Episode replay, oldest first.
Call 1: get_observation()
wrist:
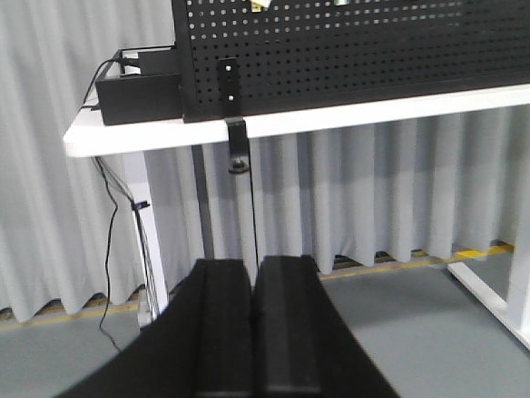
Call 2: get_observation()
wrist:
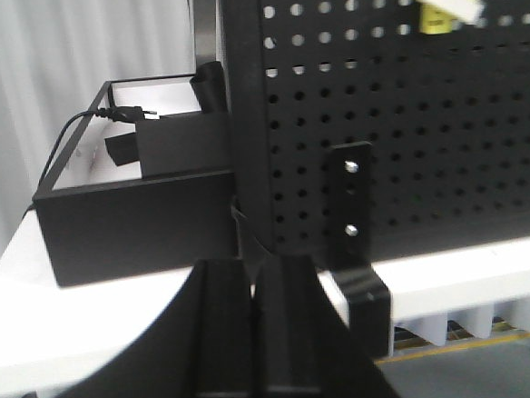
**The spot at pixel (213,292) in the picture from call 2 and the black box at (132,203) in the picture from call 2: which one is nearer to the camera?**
spot at pixel (213,292) in the picture from call 2

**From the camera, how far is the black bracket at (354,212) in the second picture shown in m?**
0.30

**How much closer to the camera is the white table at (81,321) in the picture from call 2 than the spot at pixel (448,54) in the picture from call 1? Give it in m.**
0.45

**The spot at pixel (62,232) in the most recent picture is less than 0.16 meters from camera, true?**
No

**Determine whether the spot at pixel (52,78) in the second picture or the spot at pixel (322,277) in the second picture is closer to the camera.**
spot at pixel (322,277) in the second picture

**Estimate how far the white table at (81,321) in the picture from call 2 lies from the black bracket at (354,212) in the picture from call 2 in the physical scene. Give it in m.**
0.19

